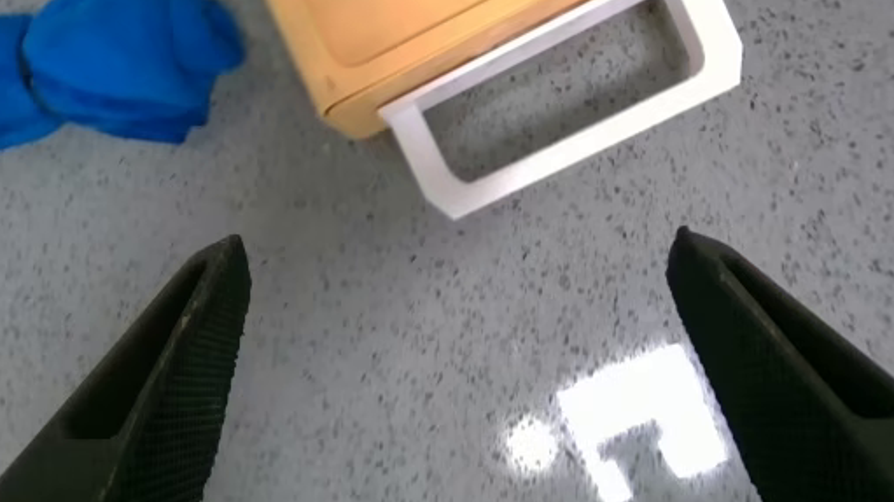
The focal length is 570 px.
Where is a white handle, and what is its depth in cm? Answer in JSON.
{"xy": [711, 83], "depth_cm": 23.5}
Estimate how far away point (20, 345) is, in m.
0.325
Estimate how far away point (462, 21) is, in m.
0.208
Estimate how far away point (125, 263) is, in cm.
31.4
